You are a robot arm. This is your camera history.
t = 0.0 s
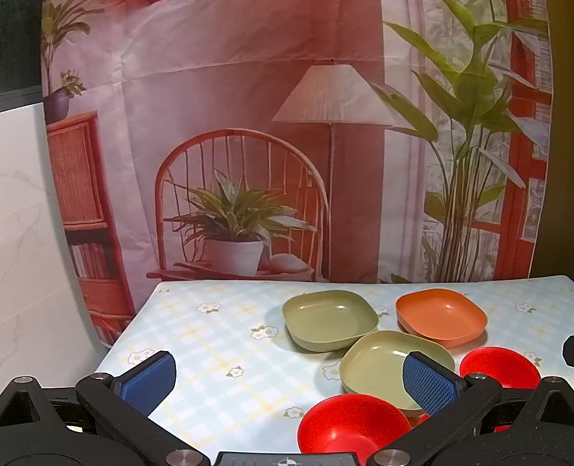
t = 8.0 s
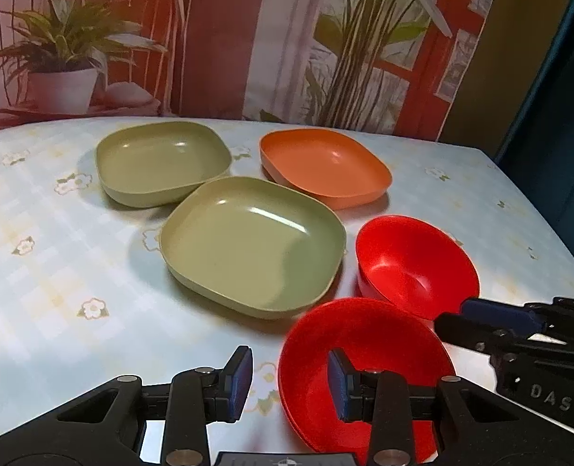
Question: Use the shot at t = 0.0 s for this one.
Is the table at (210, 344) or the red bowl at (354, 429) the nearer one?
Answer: Comparing the table at (210, 344) and the red bowl at (354, 429), the smaller distance from the camera belongs to the red bowl.

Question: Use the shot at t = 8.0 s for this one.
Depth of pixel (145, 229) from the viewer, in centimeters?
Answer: Along the camera's viewing axis, pixel (145, 229) is 29.0 centimetres out.

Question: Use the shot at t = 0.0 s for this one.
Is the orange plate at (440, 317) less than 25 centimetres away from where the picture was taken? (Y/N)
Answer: N

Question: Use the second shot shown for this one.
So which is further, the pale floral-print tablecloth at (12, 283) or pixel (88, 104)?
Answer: From the camera's viewpoint, the farther of the pale floral-print tablecloth at (12, 283) and pixel (88, 104) is pixel (88, 104).

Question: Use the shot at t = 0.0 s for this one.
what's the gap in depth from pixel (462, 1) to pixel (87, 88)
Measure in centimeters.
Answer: The front-to-back separation from pixel (462, 1) back to pixel (87, 88) is 15.1 centimetres.

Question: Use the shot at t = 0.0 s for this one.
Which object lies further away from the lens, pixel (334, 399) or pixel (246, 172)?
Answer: As for pixel (334, 399) and pixel (246, 172), the farther away is pixel (246, 172).

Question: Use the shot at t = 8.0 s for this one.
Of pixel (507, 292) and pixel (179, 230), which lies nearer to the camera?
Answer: Weighing pixel (507, 292) against pixel (179, 230) for camera distance, the nearer is pixel (179, 230).

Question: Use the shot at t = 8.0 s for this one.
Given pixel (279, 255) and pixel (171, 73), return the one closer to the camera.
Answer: Looking at pixel (279, 255) and pixel (171, 73), the camera sits closer to pixel (279, 255).

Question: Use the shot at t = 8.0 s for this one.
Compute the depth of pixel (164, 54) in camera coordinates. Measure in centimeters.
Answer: The camera's distance to pixel (164, 54) comes out to 46.0 centimetres.

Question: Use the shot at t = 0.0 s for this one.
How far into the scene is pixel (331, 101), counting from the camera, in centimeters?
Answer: The depth at pixel (331, 101) is 61.6 centimetres.

